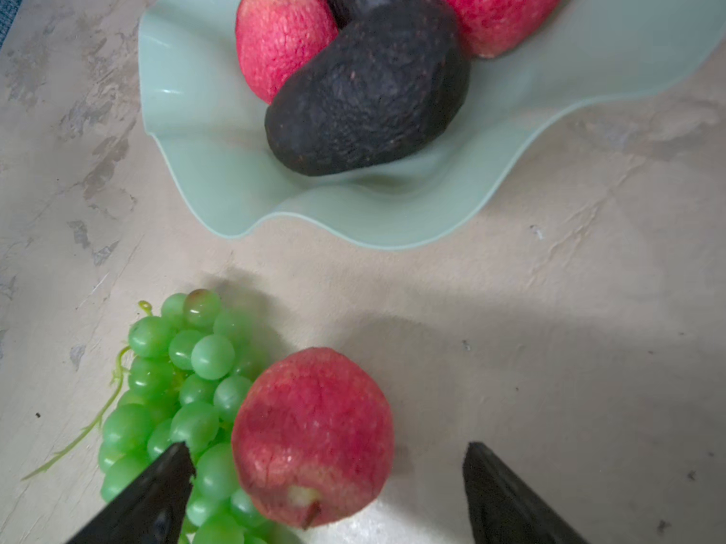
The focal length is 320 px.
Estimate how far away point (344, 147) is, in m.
0.137
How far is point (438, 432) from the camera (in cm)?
13.4
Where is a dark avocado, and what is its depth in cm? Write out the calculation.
Pixel: (375, 96)
Opposite edges: (274, 154), (459, 40)
Span in pixels = √((459 − 274)² + (154 − 40)²) = 217 px
Physical span ≈ 8.5 cm
Depth = focal length × physical span ÷ span in pixels = 320 × 8.5 ÷ 217 = 12.5 cm
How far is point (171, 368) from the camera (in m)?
0.155
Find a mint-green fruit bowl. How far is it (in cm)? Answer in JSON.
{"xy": [216, 158], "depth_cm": 14.4}
